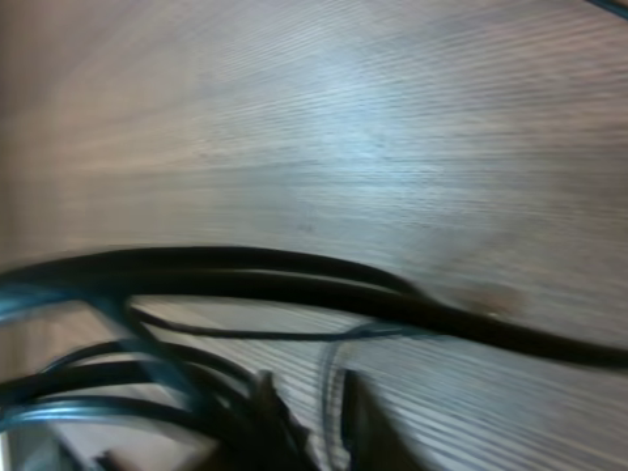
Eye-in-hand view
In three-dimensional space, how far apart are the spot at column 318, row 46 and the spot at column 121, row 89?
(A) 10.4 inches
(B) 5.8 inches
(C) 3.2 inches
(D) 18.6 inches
A
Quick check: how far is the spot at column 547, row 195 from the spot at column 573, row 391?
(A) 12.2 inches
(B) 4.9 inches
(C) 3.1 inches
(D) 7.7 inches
C
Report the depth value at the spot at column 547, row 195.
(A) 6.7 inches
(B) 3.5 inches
A
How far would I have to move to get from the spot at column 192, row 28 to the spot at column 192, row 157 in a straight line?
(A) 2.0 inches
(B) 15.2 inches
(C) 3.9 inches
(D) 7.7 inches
C
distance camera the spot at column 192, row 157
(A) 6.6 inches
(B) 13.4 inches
B
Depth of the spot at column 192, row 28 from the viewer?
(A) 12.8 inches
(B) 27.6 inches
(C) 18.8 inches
A
